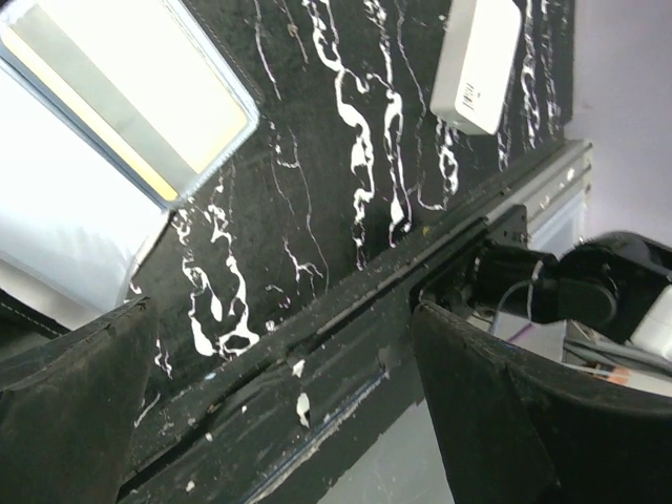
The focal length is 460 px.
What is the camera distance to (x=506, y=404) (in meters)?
0.089

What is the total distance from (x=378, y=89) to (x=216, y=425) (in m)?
0.241

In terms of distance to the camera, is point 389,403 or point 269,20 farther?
point 389,403

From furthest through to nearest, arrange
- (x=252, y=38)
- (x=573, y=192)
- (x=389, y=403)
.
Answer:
1. (x=573, y=192)
2. (x=389, y=403)
3. (x=252, y=38)

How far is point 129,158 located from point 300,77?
0.121m

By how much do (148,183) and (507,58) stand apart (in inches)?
12.70

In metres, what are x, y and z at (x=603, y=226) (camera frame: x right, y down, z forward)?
(0.363, -0.035, 0.655)

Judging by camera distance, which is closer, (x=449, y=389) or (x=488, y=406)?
(x=488, y=406)

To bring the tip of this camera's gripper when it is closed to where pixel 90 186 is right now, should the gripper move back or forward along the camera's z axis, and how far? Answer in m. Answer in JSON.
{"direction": "forward", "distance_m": 0.022}

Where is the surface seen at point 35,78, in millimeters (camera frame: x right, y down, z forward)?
(-108, -63, 152)

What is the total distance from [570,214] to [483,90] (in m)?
0.325

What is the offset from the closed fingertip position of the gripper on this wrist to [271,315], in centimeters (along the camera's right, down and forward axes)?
(-2.2, 2.0, 12.8)

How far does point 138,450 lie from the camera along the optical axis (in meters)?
0.228

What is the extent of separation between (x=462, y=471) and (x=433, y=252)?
0.982 feet

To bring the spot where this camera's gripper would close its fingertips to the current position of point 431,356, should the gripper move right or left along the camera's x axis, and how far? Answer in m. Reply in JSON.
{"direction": "right", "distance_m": 0.045}

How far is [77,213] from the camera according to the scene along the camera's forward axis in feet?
0.546

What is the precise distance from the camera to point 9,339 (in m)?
0.172

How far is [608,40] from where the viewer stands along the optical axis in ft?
1.782

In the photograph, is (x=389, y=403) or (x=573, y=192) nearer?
(x=389, y=403)

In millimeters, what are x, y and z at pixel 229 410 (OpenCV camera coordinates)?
(-65, 97, 271)

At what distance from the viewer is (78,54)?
0.158 metres

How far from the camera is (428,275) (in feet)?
1.306

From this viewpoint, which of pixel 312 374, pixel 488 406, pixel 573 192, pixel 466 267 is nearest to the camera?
pixel 488 406

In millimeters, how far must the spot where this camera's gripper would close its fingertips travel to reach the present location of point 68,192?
96

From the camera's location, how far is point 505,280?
40.9 centimetres

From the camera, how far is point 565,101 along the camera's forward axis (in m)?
0.550

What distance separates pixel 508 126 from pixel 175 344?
1.247 feet
